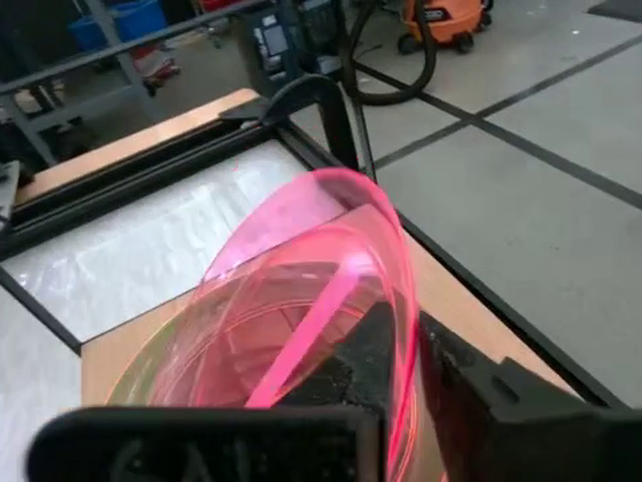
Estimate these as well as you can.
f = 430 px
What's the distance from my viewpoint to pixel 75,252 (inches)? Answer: 16.0 in.
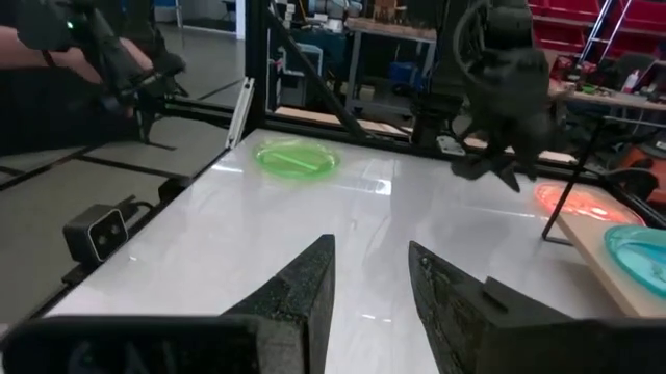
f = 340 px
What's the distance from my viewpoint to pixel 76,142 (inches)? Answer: 85.5 in.
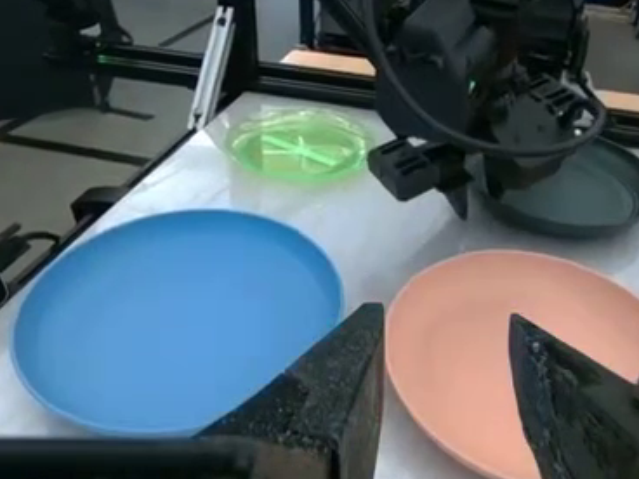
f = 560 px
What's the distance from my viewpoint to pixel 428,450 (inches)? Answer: 12.2 in.
